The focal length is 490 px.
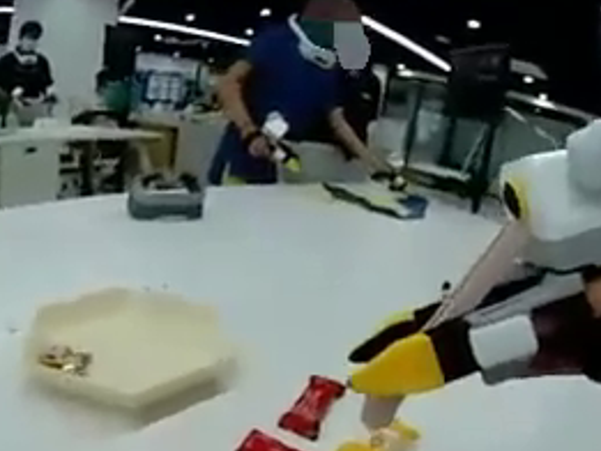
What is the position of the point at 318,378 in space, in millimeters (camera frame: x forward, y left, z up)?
(462, -19, -149)

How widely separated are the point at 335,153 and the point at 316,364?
1468 millimetres

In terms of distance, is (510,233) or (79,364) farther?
(79,364)

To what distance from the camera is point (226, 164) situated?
1769 mm

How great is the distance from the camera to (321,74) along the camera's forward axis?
172.6 centimetres

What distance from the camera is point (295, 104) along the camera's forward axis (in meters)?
1.729

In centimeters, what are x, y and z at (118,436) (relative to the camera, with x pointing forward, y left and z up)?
(33.9, 14.5, -16.1)

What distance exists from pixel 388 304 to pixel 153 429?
0.455m

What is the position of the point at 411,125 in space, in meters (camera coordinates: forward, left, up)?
(6.350, -1.455, 1.382)

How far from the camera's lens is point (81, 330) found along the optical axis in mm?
480

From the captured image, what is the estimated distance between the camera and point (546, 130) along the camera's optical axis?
585.5 centimetres

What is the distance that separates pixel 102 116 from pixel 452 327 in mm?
4122

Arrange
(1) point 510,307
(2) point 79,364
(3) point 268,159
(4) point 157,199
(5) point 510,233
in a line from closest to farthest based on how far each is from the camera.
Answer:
(1) point 510,307, (5) point 510,233, (2) point 79,364, (4) point 157,199, (3) point 268,159

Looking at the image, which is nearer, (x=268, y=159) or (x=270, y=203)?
(x=270, y=203)

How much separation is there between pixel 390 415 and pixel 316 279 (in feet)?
1.767

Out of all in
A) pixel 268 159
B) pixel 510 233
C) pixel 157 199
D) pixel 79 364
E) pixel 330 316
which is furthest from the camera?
pixel 268 159

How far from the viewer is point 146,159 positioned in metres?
3.795

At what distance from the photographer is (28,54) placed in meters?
3.592

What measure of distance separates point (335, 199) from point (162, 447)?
130.8 centimetres

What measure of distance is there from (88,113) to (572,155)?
424.7 centimetres

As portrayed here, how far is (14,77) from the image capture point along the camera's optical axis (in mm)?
3495

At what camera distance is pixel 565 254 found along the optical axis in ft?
0.731

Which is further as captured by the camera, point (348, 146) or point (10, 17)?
point (10, 17)
